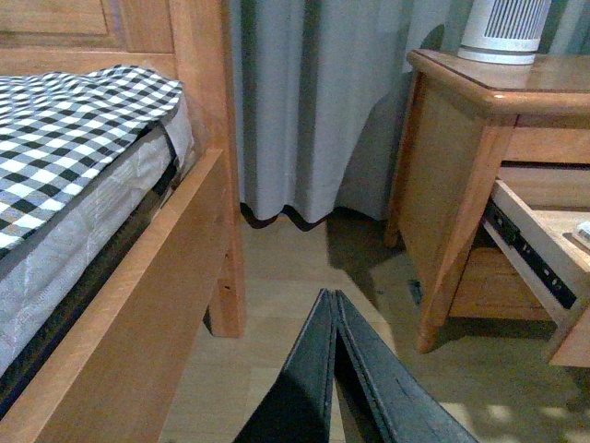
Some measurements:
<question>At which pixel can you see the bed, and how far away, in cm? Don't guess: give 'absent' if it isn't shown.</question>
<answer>(139,305), 26.6 centimeters</answer>
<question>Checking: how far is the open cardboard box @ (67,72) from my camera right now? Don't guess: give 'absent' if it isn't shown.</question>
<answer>absent</answer>
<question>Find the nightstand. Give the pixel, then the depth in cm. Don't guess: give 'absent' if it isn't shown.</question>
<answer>(452,157), 54.3 centimeters</answer>
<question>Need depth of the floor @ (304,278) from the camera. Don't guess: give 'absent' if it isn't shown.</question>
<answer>Roughly 87.7 centimeters from the viewpoint.</answer>
